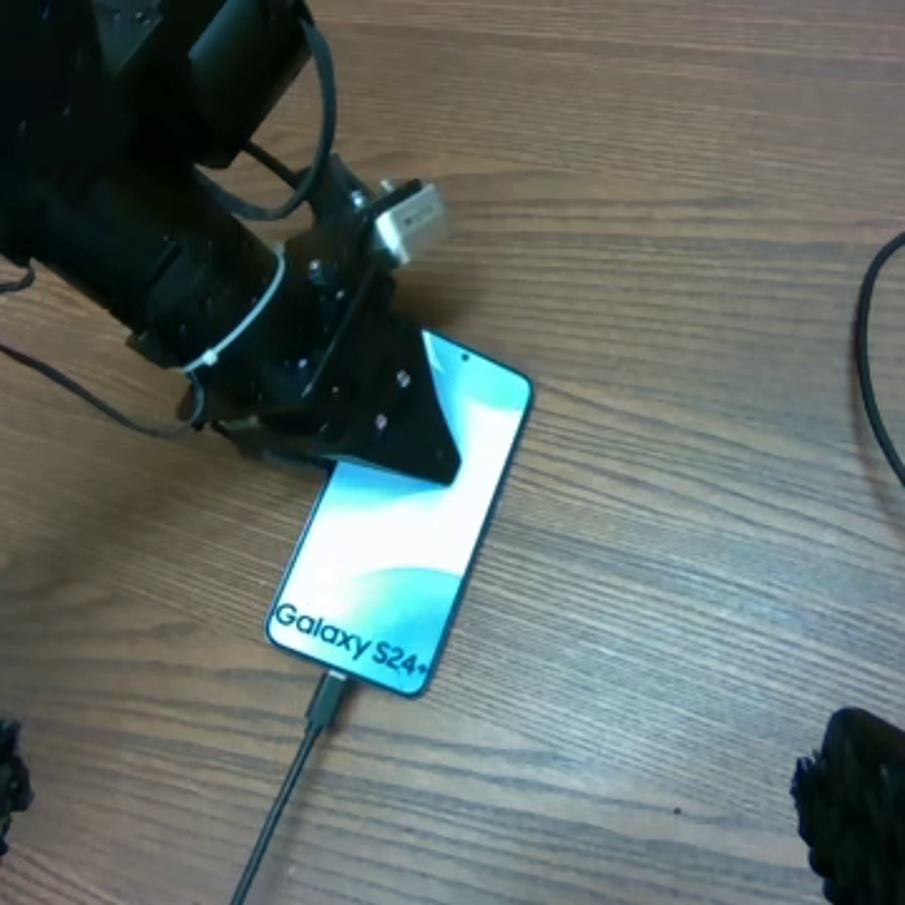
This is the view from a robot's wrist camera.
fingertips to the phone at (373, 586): 27.4 cm
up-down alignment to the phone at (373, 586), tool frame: 13.8 cm down
